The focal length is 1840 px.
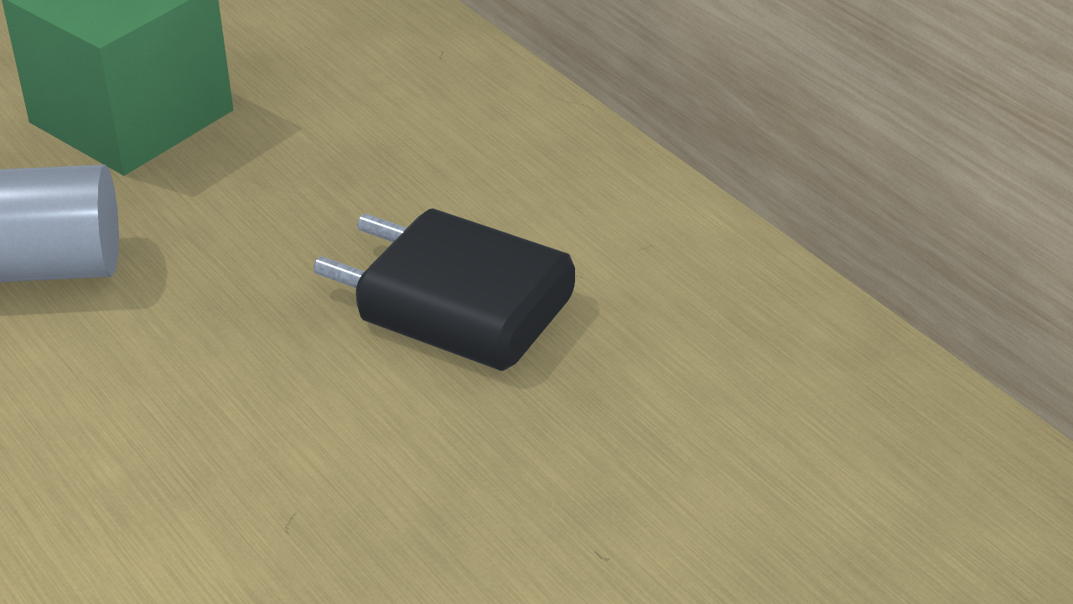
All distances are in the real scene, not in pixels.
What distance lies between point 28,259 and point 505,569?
0.466ft

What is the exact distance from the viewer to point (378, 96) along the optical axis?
50.7 centimetres

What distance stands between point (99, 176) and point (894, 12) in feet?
0.628

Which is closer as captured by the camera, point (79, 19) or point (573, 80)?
point (79, 19)

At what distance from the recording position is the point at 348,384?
418 millimetres

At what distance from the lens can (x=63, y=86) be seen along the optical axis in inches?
18.75

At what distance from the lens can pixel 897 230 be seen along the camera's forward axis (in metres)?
0.464

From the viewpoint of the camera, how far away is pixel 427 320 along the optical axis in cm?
41.8

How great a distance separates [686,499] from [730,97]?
0.149 meters

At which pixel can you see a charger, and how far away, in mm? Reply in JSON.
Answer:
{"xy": [458, 286], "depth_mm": 421}

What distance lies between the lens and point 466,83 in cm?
51.1

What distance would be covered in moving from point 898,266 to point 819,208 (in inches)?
1.15

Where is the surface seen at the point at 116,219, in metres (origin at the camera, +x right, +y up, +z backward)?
(-0.104, 0.020, -0.453)

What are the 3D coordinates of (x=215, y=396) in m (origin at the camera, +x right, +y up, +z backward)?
(-0.072, -0.021, -0.415)

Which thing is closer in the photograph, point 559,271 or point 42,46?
point 559,271

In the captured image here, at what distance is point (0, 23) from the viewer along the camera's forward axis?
1.764 ft

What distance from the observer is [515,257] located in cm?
42.9

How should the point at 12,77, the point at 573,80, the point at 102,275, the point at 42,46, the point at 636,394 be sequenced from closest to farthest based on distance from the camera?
the point at 636,394
the point at 102,275
the point at 42,46
the point at 12,77
the point at 573,80
